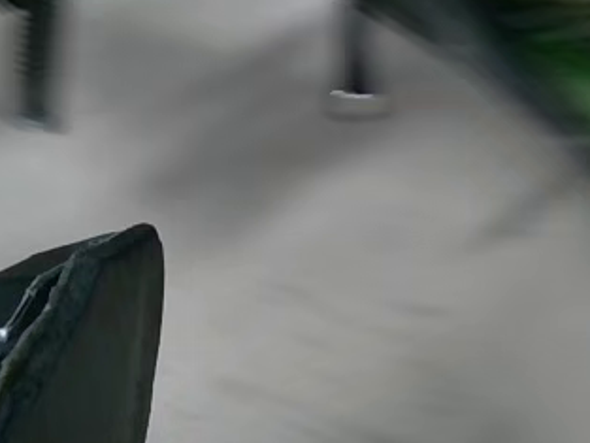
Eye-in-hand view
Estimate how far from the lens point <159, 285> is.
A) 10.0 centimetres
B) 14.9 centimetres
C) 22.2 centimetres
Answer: A)
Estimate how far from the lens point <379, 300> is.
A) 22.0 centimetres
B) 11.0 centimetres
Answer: A)
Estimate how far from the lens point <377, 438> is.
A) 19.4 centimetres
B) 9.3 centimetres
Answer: A)
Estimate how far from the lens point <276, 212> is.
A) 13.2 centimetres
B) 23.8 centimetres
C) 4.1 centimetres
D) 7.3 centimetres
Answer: B)
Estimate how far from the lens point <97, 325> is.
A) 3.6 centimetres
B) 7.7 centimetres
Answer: B)
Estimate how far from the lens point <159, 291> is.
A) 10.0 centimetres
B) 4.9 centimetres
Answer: A)
